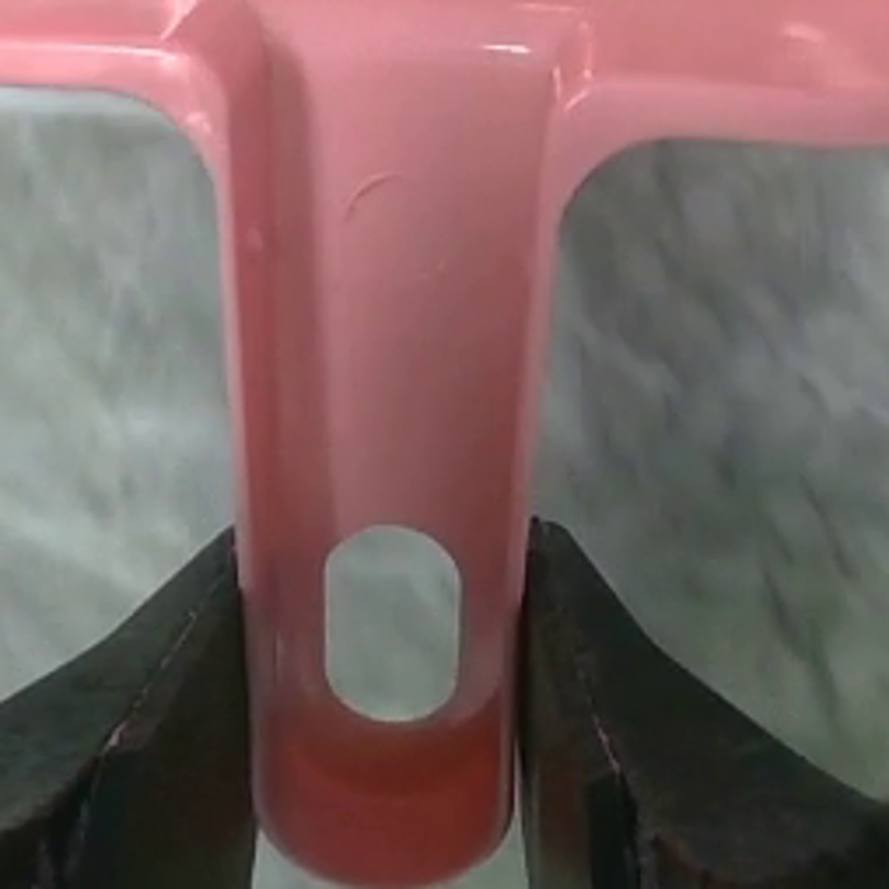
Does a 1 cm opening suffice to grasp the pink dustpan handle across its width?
No.
